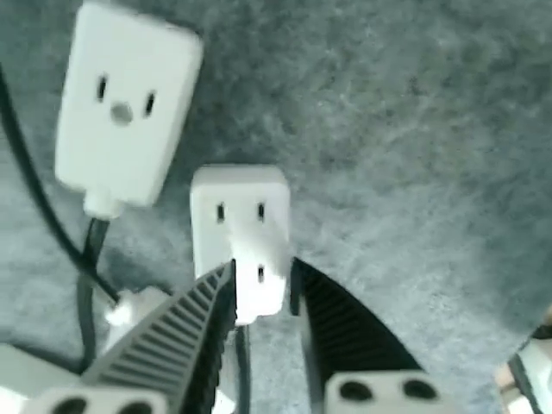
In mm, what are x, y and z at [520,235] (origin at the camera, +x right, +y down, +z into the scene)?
(103, 13, 160)

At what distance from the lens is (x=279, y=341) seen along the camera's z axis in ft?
0.552

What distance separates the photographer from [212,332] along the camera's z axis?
0.321 feet

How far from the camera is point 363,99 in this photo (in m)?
0.128

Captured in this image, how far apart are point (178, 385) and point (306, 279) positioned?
4.9 centimetres

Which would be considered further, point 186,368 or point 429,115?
point 429,115

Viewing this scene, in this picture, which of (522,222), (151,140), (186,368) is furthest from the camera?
(522,222)

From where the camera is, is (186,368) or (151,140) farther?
(151,140)

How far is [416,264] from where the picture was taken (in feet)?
0.521

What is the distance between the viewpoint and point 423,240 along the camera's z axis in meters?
0.154

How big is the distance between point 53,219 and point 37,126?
0.032m

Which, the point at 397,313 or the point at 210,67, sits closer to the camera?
the point at 210,67

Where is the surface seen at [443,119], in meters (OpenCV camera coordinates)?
(0.059, -0.028, 0.131)

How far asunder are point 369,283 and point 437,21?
97 millimetres

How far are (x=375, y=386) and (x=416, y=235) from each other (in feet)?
0.294

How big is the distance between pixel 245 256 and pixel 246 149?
1.42 inches

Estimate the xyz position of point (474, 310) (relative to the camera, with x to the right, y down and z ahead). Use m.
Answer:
(0.090, 0.046, 0.171)

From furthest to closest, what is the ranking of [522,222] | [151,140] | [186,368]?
1. [522,222]
2. [151,140]
3. [186,368]

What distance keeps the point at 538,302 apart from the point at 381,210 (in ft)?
0.308

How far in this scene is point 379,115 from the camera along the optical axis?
13.0 centimetres

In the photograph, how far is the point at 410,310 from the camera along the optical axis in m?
0.169

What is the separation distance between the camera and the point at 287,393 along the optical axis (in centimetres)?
18.3

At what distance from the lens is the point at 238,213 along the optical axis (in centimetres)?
12.3
